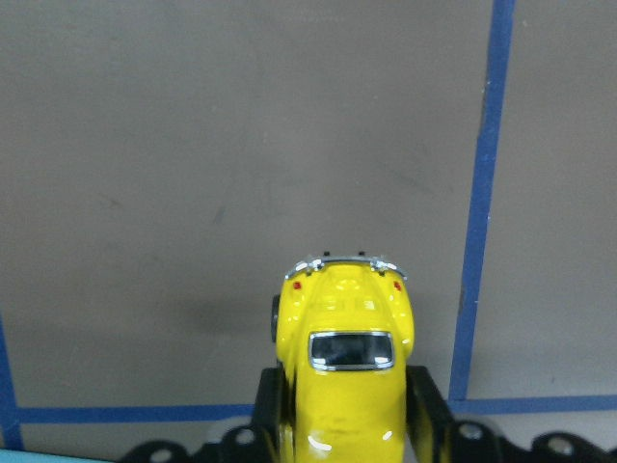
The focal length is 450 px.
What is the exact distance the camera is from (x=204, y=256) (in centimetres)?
21.7

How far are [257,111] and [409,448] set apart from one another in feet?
0.490

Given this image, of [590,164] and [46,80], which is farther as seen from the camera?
[590,164]

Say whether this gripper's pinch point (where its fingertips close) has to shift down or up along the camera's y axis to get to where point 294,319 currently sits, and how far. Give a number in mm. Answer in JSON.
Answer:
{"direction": "up", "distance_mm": 29}

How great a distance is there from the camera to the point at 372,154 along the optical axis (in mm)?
209

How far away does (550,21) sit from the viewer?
19.7cm

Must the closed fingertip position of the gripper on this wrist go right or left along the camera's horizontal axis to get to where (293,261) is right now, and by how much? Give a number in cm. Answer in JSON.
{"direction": "left", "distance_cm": 2.0}

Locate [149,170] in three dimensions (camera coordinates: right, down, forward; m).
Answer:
(-0.074, -0.028, 0.205)

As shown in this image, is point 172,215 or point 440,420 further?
point 172,215

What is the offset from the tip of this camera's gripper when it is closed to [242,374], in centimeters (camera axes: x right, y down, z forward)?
(-4.7, 1.7, 7.5)

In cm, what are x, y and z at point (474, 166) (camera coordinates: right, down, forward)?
(7.8, -3.1, 21.3)

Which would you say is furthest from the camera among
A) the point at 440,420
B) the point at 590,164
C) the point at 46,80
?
the point at 590,164

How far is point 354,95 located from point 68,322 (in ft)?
0.580

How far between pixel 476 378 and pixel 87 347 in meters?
0.205

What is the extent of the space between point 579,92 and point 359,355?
166mm

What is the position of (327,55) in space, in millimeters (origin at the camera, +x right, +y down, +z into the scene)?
(7, -77, 196)

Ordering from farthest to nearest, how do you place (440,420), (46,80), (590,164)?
(590,164)
(46,80)
(440,420)

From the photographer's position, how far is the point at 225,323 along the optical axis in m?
0.227

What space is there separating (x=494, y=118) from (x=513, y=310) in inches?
3.90

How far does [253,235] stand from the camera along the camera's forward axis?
216 mm

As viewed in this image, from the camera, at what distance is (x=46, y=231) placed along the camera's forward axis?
21.0cm

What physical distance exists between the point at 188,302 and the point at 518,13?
0.202 m

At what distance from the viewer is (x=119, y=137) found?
0.201 meters

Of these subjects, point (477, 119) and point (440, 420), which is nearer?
point (440, 420)

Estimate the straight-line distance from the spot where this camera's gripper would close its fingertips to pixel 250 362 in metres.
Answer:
0.086

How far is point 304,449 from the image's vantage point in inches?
4.17

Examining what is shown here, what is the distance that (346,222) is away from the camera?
21.7cm
